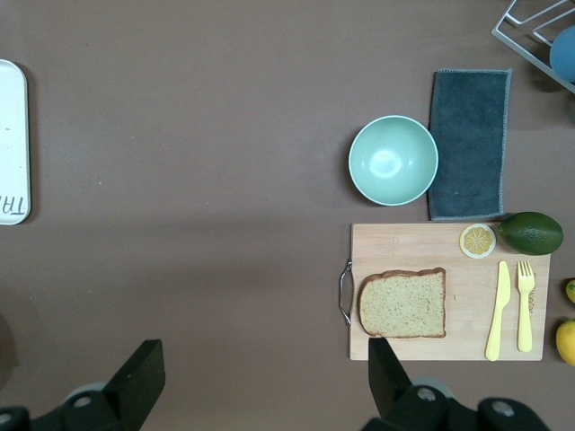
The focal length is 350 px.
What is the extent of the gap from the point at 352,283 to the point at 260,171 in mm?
242

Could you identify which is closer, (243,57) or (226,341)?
(243,57)

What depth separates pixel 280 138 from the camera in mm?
565

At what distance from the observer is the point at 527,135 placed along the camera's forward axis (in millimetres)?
558

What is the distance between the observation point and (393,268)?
57.4 centimetres

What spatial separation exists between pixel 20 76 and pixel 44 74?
0.113 feet

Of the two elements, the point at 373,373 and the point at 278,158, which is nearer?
the point at 373,373

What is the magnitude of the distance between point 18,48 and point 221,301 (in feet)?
1.729

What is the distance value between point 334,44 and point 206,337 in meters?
0.532

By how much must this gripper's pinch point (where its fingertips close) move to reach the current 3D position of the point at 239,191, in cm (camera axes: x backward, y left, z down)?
(-41.2, 7.2, -10.1)

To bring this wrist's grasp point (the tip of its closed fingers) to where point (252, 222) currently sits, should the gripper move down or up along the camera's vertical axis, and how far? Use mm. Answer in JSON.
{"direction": "up", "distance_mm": 51}

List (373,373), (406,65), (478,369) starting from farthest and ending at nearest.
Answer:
1. (478,369)
2. (406,65)
3. (373,373)

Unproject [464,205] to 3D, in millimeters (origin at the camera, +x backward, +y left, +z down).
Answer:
(-568, -287, -19)

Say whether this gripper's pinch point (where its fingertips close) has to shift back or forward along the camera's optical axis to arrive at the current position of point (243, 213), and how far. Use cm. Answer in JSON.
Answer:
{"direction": "forward", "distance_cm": 41.5}

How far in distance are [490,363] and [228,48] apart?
686mm

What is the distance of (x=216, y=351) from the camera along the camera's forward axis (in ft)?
1.991

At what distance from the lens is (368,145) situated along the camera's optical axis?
0.543 metres

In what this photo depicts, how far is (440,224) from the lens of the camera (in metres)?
0.566

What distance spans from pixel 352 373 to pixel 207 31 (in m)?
0.621

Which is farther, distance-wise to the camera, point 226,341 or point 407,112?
point 226,341

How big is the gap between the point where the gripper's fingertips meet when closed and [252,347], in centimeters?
47.6

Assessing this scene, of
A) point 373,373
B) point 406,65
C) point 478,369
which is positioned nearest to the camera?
point 373,373

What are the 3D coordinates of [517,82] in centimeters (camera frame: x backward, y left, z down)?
(-55.0, -36.3, -21.5)

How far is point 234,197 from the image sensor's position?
1.892ft

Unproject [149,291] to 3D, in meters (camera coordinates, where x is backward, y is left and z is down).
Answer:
(-0.597, 0.241, 0.128)

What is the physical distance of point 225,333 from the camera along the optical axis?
60.3 cm

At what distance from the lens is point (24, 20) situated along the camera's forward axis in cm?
55.1
